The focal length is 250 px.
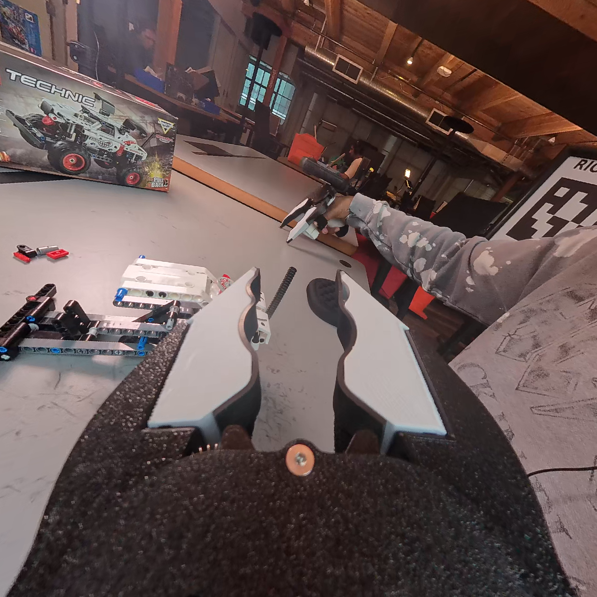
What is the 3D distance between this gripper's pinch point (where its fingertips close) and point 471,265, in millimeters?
411

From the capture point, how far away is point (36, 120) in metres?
0.353

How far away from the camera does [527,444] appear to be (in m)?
0.197

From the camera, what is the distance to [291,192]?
0.972 metres

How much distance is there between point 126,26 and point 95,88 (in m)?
3.308

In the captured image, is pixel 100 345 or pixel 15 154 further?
pixel 15 154

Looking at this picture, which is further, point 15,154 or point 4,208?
point 15,154

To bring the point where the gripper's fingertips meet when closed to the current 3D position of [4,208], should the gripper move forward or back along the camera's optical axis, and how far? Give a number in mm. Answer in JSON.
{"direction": "forward", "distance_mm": 145}

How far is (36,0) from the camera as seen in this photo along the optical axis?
286.0cm

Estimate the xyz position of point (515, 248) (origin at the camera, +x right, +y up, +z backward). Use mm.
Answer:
(325, 75, -376)

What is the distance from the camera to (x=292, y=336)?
1.087 ft

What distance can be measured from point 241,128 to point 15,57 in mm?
4242

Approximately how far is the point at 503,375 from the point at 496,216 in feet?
3.104

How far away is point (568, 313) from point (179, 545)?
0.333 m

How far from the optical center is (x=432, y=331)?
2.346 metres

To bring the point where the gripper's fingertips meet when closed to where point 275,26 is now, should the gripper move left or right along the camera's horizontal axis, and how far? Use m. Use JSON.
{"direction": "left", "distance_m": 0.316}

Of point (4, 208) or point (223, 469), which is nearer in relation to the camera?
point (223, 469)

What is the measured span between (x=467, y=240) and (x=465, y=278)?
0.325 ft

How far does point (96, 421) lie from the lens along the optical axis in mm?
62

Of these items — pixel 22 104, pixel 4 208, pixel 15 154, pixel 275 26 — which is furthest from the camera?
pixel 275 26

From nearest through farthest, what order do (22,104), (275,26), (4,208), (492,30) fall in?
(4,208)
(22,104)
(492,30)
(275,26)

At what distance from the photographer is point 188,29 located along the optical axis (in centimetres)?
355.4

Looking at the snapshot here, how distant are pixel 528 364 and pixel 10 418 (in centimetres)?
39.9

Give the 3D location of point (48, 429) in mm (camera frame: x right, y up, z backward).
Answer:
(-157, -82, -157)

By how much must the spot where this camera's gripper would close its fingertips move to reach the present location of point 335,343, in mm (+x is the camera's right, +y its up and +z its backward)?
(54, -79, -206)

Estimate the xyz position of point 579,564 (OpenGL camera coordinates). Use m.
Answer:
(0.167, -0.159, -0.149)

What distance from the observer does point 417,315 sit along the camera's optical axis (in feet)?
8.390
